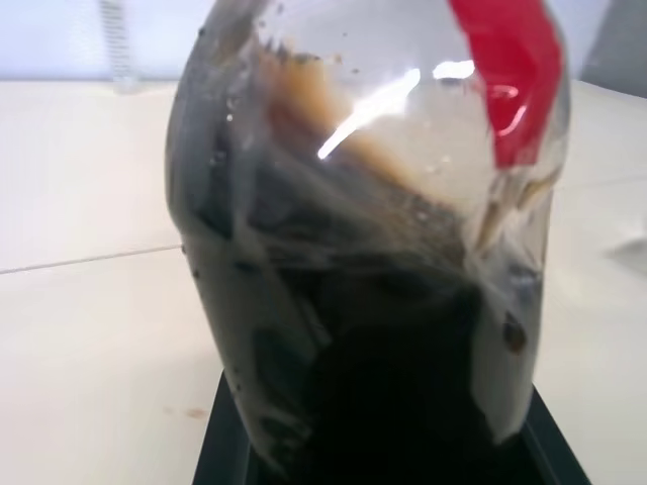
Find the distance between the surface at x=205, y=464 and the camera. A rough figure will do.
0.06 meters
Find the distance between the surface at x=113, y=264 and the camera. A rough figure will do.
0.20 meters
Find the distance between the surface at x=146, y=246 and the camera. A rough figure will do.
0.22 meters
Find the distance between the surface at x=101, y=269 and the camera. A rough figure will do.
0.20 meters
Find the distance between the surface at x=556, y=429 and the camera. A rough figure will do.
0.07 meters
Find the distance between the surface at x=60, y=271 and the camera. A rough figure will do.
0.19 meters
